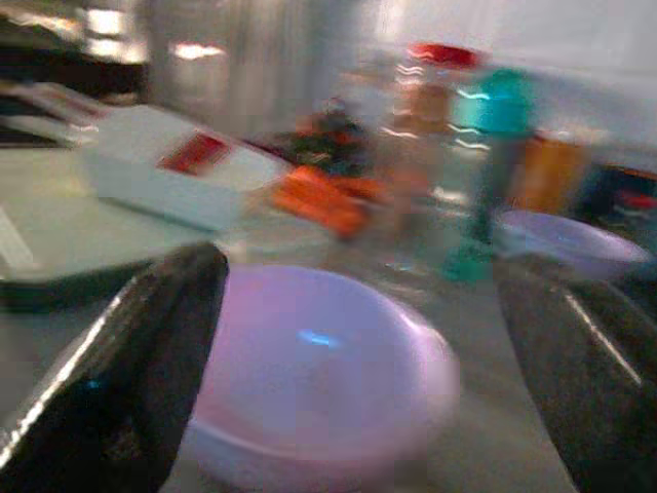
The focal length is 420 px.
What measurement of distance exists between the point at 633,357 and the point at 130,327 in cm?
7.4

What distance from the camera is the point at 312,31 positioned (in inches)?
34.25

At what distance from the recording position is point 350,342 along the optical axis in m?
0.238

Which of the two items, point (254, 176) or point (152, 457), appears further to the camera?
point (254, 176)

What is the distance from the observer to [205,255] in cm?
8.8

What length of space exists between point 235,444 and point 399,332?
0.124m

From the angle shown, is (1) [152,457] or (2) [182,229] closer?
(1) [152,457]

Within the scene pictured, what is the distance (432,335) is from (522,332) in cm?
14.6

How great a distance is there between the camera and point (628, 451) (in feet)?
0.199

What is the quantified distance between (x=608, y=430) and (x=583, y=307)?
1.9 cm

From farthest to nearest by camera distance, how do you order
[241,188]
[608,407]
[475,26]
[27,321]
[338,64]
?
1. [338,64]
2. [475,26]
3. [241,188]
4. [27,321]
5. [608,407]

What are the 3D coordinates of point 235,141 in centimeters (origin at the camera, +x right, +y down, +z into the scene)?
(-10.0, -10.7, 45.4)

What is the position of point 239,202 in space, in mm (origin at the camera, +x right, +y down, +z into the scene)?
(-80, -34, 381)

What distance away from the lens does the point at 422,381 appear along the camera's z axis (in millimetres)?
204

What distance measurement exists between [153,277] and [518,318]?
0.074 m

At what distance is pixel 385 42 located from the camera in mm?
815

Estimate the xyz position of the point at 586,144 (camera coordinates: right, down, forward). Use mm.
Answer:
(318, -118, 511)

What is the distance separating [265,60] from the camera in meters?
0.979

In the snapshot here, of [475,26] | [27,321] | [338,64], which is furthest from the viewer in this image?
[338,64]

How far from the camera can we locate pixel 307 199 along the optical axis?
48.7 centimetres

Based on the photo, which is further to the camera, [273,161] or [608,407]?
[273,161]

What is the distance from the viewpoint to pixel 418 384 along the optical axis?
8.07 inches

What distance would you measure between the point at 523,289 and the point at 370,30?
86.1cm
